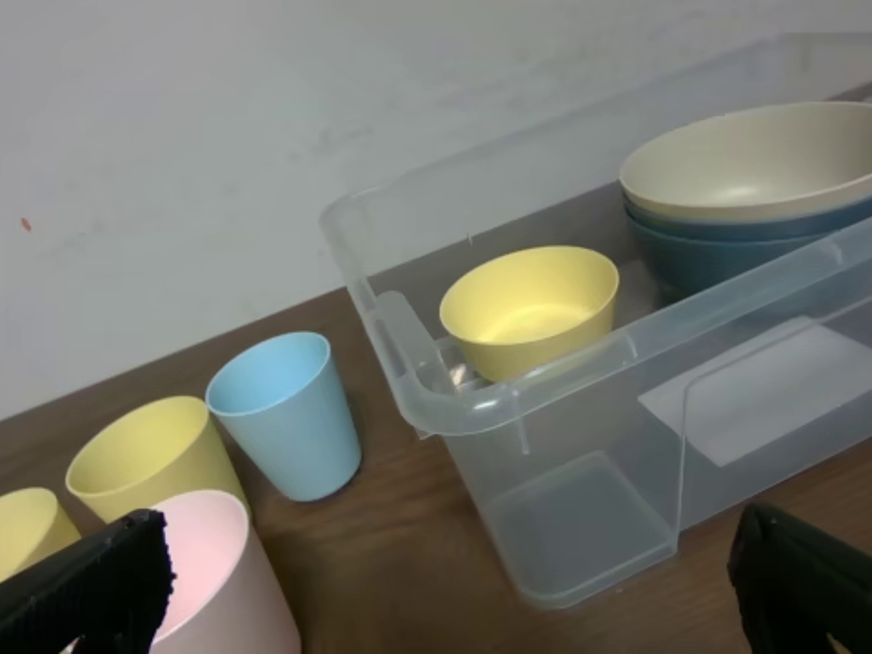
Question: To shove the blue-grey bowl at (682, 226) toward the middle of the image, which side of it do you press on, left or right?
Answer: right

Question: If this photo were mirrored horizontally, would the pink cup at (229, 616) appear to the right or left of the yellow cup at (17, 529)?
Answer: left

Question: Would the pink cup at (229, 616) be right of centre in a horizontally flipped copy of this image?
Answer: yes

